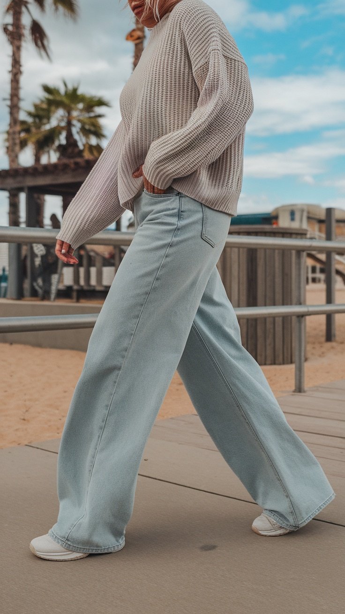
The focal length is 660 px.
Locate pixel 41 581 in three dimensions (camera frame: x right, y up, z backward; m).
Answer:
(-0.31, -0.66, -1.58)

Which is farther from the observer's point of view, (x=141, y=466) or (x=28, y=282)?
(x=28, y=282)

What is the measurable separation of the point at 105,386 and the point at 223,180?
61cm

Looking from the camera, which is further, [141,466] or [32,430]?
[32,430]

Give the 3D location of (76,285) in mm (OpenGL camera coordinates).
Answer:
(-1826, 404, -12508)

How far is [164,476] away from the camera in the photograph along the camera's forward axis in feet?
8.08

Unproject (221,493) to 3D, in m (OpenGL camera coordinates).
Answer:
(0.17, -0.64, -2.27)

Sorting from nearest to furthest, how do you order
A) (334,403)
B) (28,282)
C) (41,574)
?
(41,574), (334,403), (28,282)

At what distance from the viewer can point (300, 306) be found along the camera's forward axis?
3.81 meters

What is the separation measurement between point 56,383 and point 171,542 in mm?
5625

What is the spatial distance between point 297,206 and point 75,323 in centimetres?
2758

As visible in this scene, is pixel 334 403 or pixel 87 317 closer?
pixel 87 317

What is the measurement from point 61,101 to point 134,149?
26.6 meters

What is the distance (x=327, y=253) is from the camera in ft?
31.0

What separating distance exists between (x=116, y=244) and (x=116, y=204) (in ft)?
3.07

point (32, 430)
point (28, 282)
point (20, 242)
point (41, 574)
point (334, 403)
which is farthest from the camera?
point (28, 282)

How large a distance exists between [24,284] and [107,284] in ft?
11.6

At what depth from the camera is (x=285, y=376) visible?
6.71 meters

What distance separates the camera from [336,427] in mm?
3219

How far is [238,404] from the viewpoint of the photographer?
1.83 m

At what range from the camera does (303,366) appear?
4074 millimetres

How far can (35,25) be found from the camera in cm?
2061

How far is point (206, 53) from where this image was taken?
160 cm
